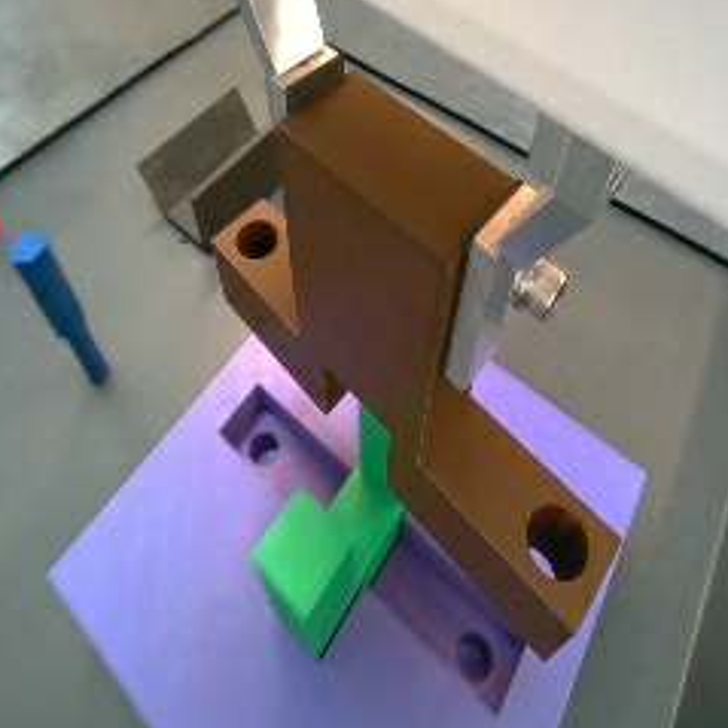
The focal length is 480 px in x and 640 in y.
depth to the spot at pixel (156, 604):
23.3 cm
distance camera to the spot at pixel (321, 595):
18.4 cm
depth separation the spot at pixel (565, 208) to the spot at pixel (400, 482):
9.7 cm
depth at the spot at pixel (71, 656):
27.2 cm
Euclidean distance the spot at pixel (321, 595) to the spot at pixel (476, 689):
10.4 cm
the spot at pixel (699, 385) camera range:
35.6 cm
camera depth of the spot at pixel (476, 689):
23.6 cm
